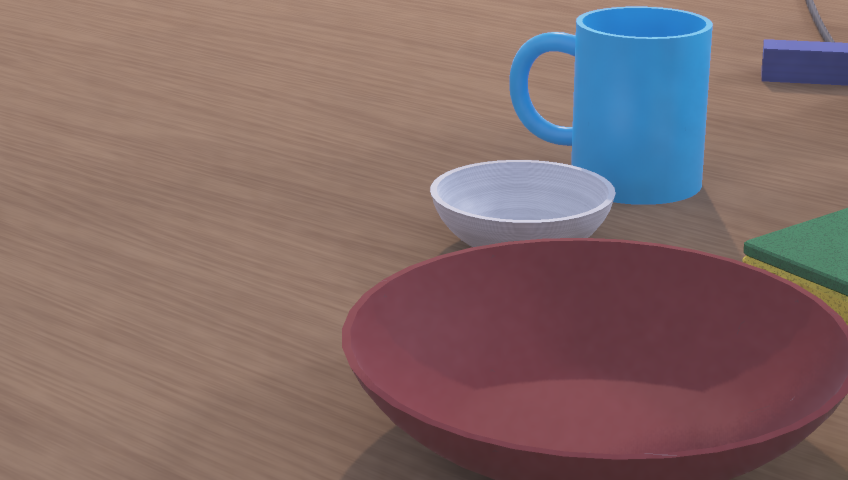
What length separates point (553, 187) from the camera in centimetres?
74.4

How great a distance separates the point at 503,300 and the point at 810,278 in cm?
12.7

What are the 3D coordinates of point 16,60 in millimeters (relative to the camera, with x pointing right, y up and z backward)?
(-271, 119, -1030)

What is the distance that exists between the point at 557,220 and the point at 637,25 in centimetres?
17.2

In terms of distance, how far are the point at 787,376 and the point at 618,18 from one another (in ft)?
0.97

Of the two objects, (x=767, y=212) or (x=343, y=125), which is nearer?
(x=767, y=212)

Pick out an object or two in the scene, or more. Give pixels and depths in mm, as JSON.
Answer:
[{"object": "mug", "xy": [630, 99], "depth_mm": 752}]

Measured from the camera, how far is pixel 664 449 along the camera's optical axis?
0.53m

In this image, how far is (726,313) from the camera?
0.59m

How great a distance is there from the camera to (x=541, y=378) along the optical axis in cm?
58.5

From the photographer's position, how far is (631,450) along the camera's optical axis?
1.751ft

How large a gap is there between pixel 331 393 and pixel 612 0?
2.216ft

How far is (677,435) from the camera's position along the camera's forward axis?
0.54 meters

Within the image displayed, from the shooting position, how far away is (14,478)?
1.724 ft

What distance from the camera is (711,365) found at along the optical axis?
22.91 inches

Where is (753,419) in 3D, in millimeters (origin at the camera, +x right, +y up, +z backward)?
(116, -63, -545)

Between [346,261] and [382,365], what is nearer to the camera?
[382,365]

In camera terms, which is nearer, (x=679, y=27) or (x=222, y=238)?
(x=222, y=238)
